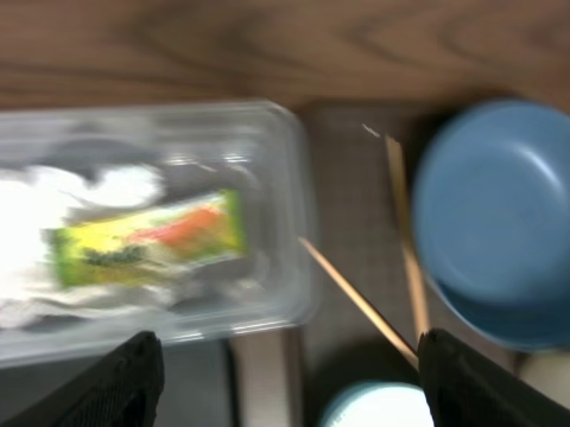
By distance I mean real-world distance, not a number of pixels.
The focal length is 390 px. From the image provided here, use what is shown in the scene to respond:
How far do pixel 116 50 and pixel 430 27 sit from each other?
0.958 ft

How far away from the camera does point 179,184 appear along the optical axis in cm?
31.2

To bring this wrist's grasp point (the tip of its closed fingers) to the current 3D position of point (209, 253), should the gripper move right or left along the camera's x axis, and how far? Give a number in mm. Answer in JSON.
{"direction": "left", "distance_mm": 57}

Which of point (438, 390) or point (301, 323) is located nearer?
point (438, 390)

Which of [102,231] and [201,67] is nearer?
[102,231]

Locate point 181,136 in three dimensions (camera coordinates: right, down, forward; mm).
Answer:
(-79, -58, 292)

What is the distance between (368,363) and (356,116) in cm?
21.7

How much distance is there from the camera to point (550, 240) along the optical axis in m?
0.36

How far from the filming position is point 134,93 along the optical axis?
325mm

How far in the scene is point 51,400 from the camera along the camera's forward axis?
0.201 ft

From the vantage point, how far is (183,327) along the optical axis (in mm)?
293

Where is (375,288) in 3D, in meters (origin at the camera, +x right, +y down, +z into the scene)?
(0.079, 0.066, 0.335)

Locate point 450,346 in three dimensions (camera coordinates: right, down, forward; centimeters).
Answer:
(3.5, 2.8, 8.0)

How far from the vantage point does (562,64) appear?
392 millimetres

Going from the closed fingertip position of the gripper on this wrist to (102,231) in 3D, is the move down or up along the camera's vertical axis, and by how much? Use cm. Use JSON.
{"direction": "up", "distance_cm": 2.1}

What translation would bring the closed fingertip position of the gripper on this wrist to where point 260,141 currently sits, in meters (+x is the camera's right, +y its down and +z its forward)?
(-0.016, -0.083, 0.171)

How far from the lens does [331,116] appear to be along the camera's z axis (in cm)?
34.5

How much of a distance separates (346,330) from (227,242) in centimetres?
12.7

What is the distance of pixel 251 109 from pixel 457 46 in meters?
0.26

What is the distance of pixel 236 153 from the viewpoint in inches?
12.63

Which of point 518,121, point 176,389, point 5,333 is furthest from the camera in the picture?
point 518,121

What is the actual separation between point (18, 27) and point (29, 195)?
0.16 metres

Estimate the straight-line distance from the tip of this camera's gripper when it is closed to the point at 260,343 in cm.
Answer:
23.2

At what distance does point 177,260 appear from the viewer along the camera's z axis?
28.5 cm

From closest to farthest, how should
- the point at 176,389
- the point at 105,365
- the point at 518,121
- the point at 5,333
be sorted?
the point at 105,365 < the point at 5,333 < the point at 176,389 < the point at 518,121

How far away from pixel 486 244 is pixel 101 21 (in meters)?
0.39

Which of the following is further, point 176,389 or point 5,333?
point 176,389
